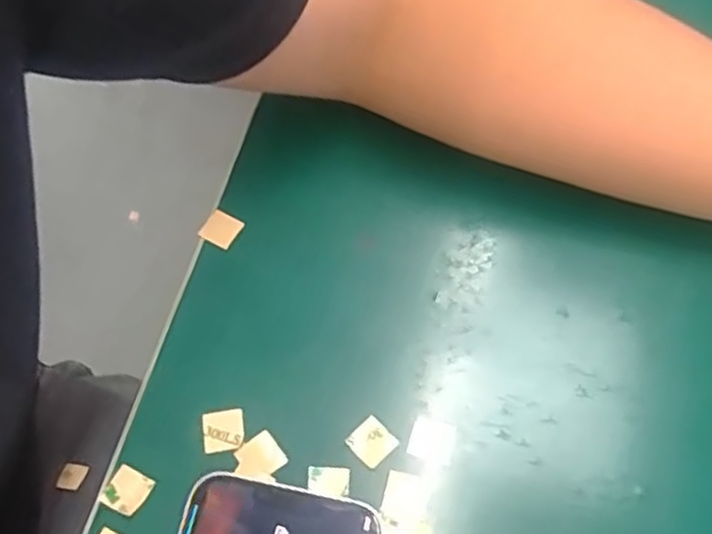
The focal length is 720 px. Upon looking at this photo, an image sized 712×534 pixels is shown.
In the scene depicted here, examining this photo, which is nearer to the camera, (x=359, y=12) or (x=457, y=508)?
(x=457, y=508)

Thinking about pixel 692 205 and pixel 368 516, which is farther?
pixel 692 205

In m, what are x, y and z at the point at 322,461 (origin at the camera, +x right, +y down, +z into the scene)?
(-0.013, 0.074, 0.273)

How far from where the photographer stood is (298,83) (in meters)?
0.319

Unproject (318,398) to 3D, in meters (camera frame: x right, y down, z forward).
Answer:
(-0.015, 0.052, 0.285)

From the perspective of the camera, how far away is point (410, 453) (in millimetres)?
275

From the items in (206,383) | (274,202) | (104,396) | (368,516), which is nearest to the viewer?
(368,516)

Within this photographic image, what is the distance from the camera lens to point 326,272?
31.3 centimetres

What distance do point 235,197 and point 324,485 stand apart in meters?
0.133

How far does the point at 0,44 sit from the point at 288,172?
0.505ft

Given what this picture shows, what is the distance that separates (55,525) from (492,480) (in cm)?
26.4

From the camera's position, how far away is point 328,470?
27.2 centimetres

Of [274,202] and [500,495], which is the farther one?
[274,202]

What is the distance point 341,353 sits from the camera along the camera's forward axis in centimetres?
29.5

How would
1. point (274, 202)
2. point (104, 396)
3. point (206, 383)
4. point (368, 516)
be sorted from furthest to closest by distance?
point (104, 396) → point (274, 202) → point (206, 383) → point (368, 516)

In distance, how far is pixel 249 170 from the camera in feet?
1.070

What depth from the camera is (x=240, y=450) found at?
0.275 meters

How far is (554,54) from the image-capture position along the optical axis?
11.38 inches

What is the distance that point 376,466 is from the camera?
0.273m

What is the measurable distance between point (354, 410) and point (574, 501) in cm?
8.9

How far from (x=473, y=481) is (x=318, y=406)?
66mm

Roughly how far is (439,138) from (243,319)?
0.120 metres

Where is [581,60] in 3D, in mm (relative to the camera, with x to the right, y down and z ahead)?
(90, -83, 289)
